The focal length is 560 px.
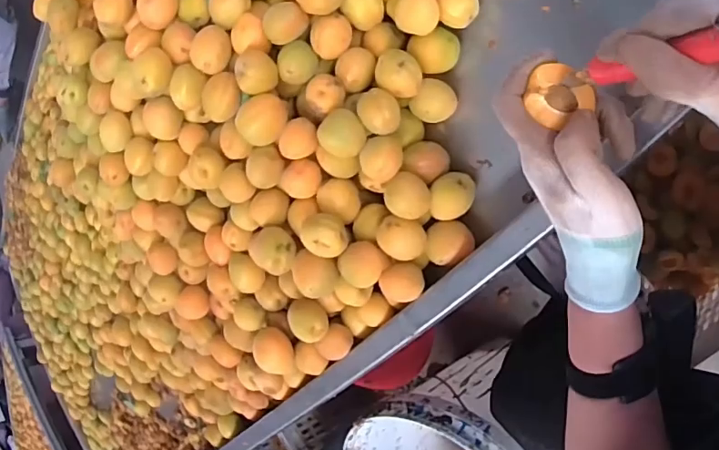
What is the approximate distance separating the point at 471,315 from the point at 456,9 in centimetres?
64.1

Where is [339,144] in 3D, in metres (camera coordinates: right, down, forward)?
(-0.018, -0.068, 0.485)

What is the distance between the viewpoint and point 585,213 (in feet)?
0.959

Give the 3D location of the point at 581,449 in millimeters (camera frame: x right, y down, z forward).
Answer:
(141, 169, 360)

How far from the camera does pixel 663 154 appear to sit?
65.1cm

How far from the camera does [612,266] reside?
11.99 inches

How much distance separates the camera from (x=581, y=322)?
0.335 metres

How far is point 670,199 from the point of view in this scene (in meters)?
0.643

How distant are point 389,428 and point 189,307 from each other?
374 millimetres

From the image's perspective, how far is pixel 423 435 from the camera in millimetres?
928

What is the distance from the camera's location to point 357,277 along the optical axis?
0.517m

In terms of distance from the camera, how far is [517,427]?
44.8cm

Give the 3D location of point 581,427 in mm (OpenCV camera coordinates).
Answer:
(141, 149, 357)

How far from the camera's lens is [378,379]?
41.59 inches
